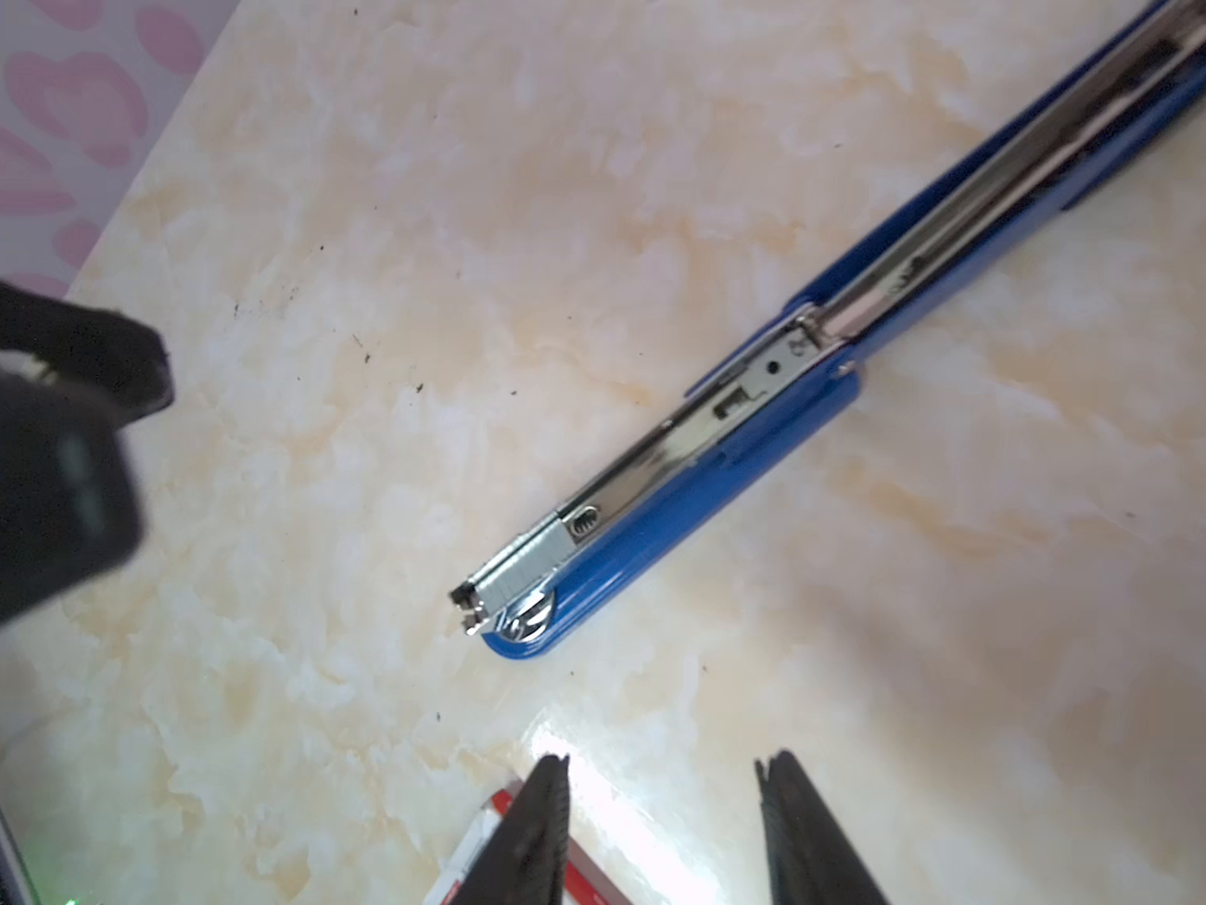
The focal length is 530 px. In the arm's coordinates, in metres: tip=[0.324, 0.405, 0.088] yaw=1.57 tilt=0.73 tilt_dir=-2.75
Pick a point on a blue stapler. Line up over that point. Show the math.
Blue stapler: at (785, 382)
Spot straight below the gripper: (735, 698)
Error right in the image ~ 0.023 m
Error up in the image ~ 0.086 m
Image right, in the arm's axes = (cos(yaw), sin(yaw)) = (cos(1.57), sin(1.57)) = (0.001, 1.000)
Image up, in the arm's axes = (-sin(yaw), cos(yaw)) = (-1.000, 0.001)
Move = error right * image right + error up * image up = 0.023 * (0.001, 1.000) + 0.086 * (-1.000, 0.001) = (-0.086, 0.023) m
Target = tip + move = (0.324, 0.405) + (-0.086, 0.023) = (0.238, 0.428) m
Length of the move = sqrt((-0.086)**2 + 0.023**2) = 0.089 m
Lined up to begin with (within 0.02 m)? 0.089 >= 0.02, so no
